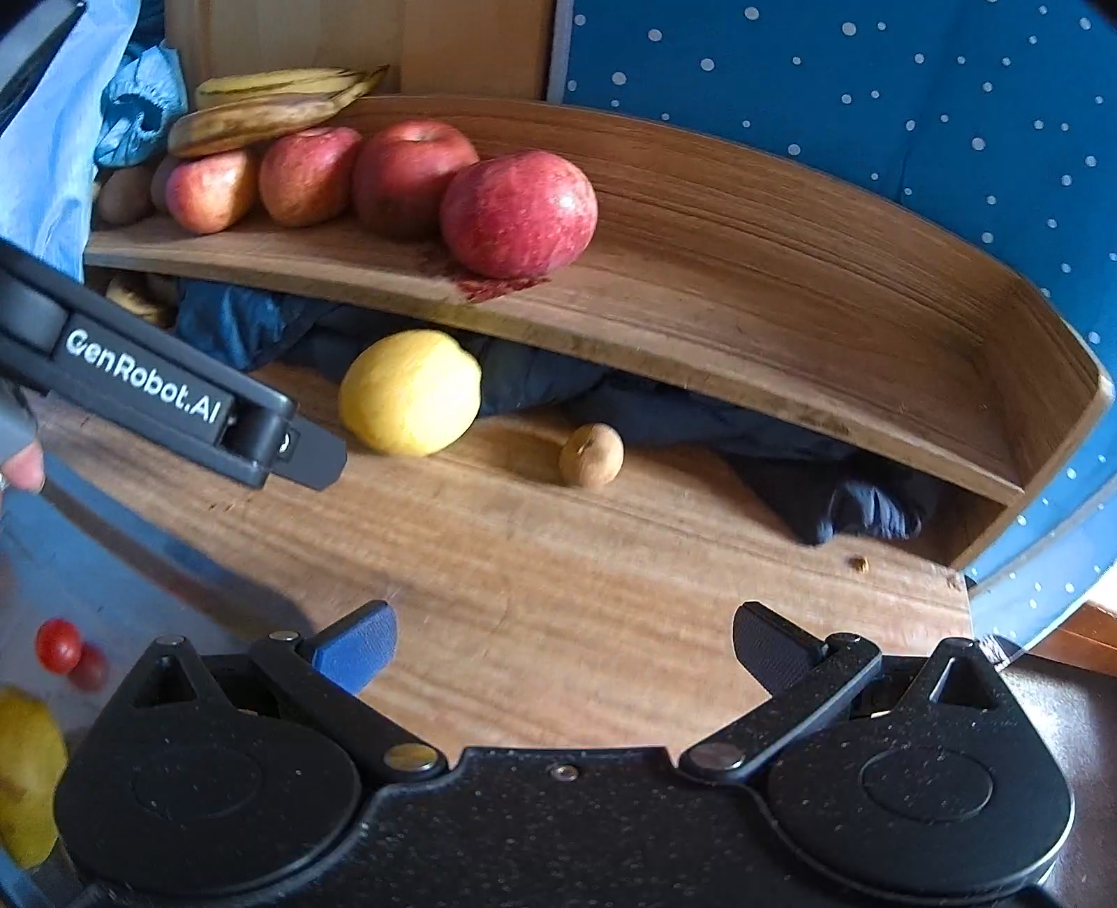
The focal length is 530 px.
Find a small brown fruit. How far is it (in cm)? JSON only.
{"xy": [591, 458], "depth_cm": 21.6}
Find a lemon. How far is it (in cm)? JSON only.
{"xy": [409, 395], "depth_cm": 20.1}
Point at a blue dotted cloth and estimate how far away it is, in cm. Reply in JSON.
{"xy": [836, 89], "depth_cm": 17.2}
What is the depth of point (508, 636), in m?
0.183
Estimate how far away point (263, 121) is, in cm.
18.8
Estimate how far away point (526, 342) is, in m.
0.208
